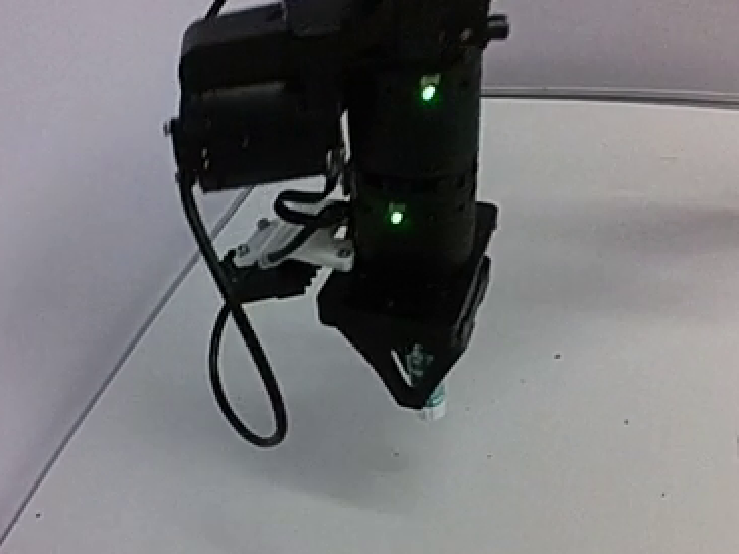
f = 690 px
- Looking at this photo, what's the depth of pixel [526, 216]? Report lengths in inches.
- 24.2 inches
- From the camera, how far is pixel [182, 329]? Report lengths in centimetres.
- 66.4 centimetres
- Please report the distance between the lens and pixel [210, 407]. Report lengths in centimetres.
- 57.9 centimetres
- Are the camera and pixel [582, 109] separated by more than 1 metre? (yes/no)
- no
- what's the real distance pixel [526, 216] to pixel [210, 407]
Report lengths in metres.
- 0.330 metres
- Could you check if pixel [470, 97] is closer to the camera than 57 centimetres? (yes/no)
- yes
